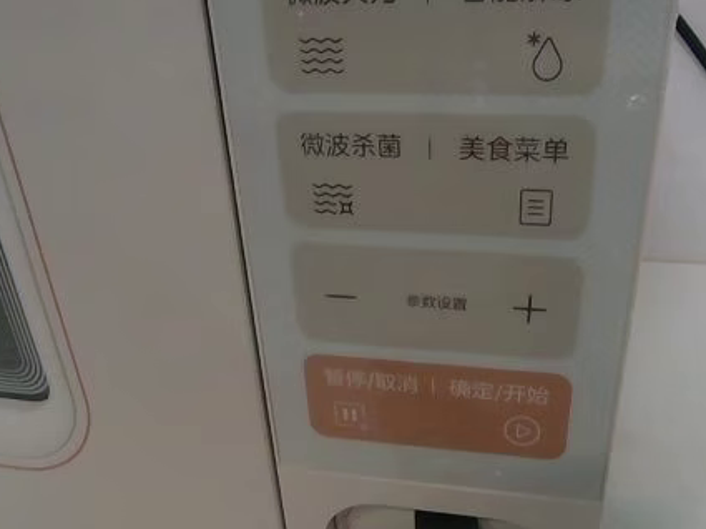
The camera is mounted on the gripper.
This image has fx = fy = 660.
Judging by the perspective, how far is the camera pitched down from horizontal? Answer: 25 degrees
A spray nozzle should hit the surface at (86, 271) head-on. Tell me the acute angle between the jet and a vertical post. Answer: 89 degrees
